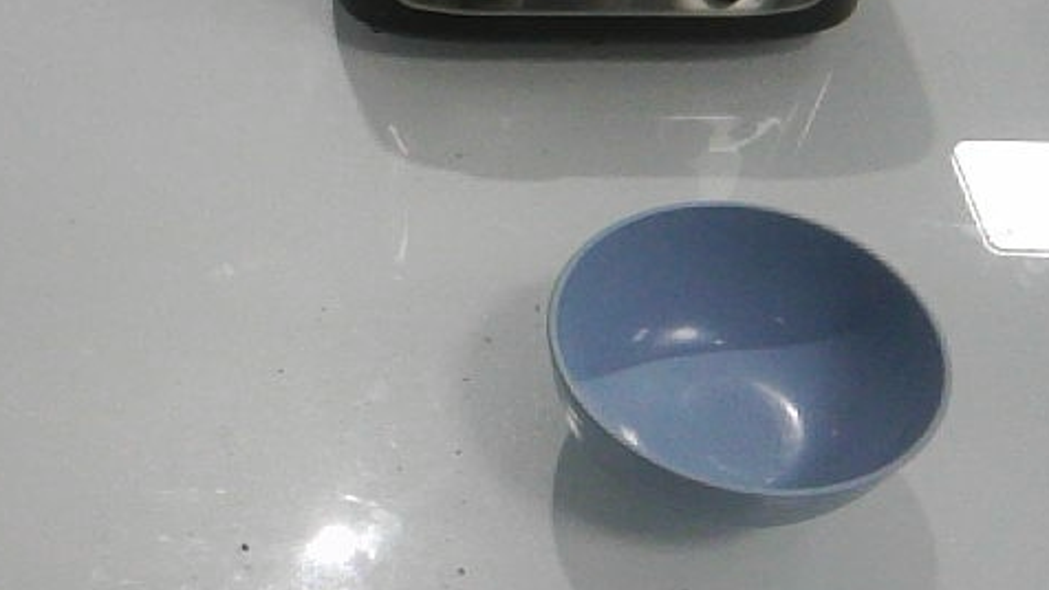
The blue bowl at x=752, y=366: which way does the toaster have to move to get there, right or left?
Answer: right
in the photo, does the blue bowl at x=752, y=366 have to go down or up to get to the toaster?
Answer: up
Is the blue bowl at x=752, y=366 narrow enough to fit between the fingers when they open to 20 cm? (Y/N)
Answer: Y
